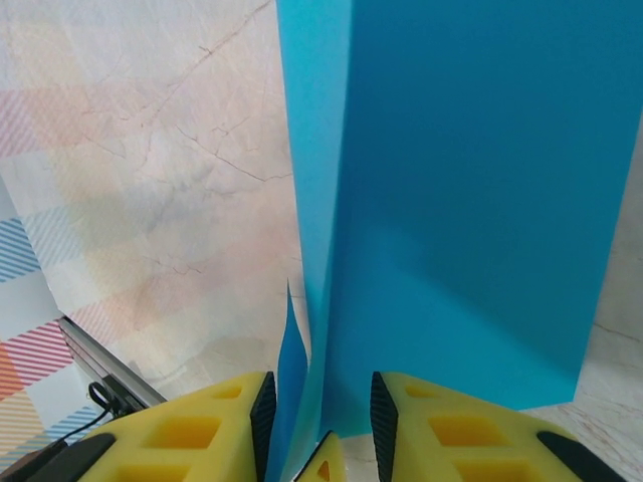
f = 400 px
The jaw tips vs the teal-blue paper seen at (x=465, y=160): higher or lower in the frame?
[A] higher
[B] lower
B
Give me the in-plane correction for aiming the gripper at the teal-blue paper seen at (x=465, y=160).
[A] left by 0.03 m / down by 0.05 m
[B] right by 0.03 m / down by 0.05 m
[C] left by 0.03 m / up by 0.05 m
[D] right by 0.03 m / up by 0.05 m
D
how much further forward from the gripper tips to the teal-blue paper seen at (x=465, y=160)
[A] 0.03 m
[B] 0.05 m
A
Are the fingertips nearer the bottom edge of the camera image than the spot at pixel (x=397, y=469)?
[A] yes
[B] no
B
